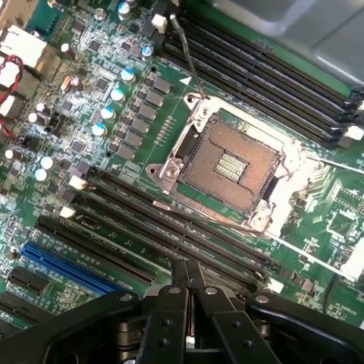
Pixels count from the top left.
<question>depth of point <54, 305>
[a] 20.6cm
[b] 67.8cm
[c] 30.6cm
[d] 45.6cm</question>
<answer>[a] 20.6cm</answer>
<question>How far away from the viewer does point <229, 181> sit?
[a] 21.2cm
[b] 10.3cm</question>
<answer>[a] 21.2cm</answer>
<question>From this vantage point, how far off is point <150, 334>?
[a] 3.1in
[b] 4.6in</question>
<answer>[a] 3.1in</answer>
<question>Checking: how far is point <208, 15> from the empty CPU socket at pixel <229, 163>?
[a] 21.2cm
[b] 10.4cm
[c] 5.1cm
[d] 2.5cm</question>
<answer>[b] 10.4cm</answer>
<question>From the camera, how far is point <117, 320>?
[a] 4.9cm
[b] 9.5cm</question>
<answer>[b] 9.5cm</answer>
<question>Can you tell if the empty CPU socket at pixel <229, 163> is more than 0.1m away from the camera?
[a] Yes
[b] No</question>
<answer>[a] Yes</answer>
